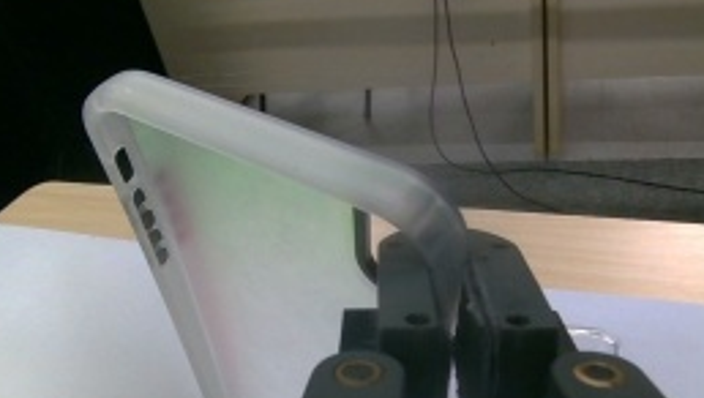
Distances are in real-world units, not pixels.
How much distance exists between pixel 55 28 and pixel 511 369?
1421 millimetres

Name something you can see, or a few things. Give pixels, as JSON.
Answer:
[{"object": "case", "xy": [233, 254]}]

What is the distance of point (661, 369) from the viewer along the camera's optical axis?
319 millimetres

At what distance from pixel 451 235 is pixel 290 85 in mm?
1646

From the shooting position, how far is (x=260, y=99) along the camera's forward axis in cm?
233.7

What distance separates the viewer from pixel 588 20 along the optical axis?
1.357 metres

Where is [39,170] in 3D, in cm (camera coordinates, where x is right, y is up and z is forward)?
(-75.6, 6.7, 149.4)

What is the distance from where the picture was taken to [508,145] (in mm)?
1750

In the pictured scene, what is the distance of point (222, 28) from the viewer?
1.650 m

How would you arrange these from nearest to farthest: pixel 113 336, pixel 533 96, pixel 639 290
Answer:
pixel 639 290, pixel 113 336, pixel 533 96

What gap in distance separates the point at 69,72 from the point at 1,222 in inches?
31.42

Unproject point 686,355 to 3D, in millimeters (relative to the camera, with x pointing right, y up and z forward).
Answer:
(192, -90, 322)

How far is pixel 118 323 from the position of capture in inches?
17.85

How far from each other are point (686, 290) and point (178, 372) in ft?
1.144

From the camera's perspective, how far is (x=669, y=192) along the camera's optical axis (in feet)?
4.763

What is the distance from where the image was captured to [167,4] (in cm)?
165.7

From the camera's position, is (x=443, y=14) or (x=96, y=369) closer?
(x=96, y=369)

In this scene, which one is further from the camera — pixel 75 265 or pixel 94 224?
pixel 94 224
